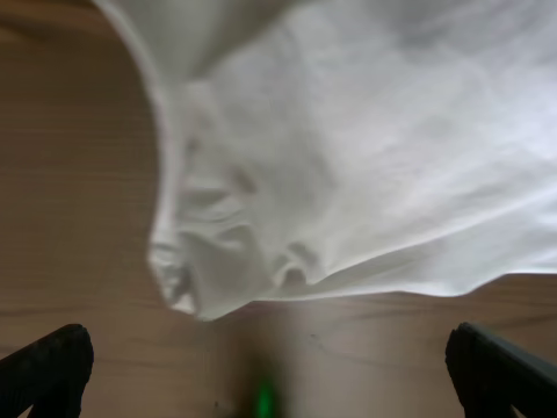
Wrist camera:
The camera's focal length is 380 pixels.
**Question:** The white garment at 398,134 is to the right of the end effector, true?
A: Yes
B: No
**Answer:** A

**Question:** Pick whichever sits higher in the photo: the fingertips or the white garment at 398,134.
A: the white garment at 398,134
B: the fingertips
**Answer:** A

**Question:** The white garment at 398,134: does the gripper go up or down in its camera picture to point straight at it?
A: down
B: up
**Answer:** B

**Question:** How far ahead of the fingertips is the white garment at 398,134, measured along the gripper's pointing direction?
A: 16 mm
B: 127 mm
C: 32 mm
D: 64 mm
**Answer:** B

